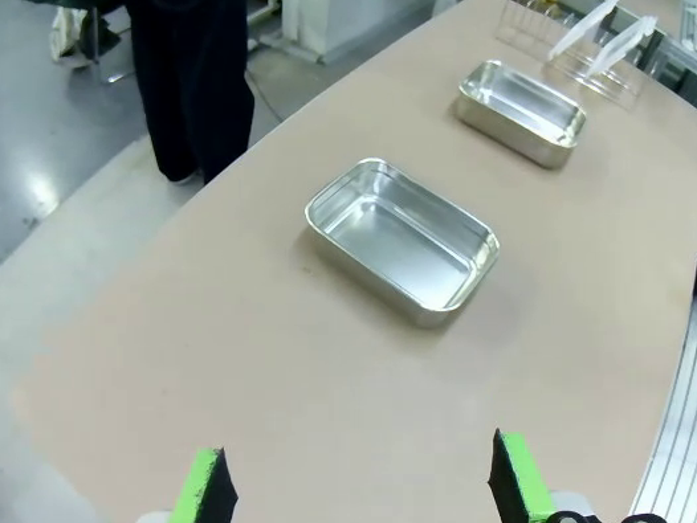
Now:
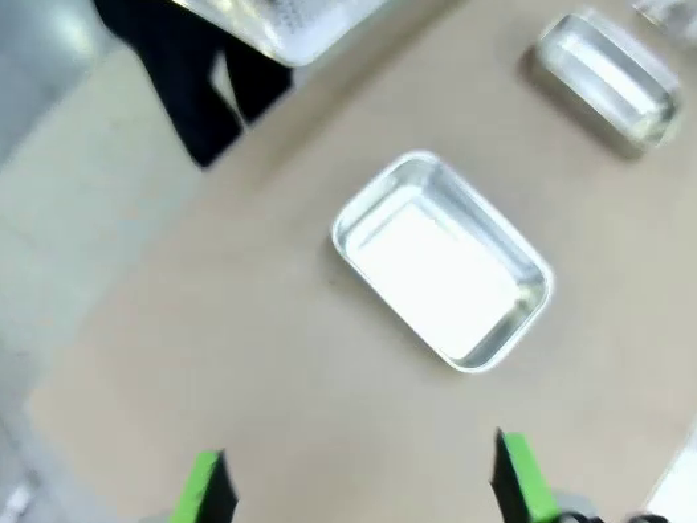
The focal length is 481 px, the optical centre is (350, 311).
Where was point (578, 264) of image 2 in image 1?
[523, 243]
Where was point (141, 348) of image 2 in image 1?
[126, 334]
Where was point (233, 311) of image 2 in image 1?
[217, 296]
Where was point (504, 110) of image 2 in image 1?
[437, 139]
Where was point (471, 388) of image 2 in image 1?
[447, 348]
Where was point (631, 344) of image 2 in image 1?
[590, 304]
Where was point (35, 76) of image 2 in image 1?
[10, 204]
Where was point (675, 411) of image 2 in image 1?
[651, 359]
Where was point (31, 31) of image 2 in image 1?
[6, 162]
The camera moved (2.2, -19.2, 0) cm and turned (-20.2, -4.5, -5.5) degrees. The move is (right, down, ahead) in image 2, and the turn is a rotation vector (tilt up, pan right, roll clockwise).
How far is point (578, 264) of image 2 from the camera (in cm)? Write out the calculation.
Same point in image 1: (523, 243)
Lens distortion: too large to triangulate
Depth ≈ 47.4 cm
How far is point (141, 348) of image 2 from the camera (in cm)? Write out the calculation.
Same point in image 1: (126, 334)
Lens distortion: too large to triangulate
Depth ≈ 44.0 cm
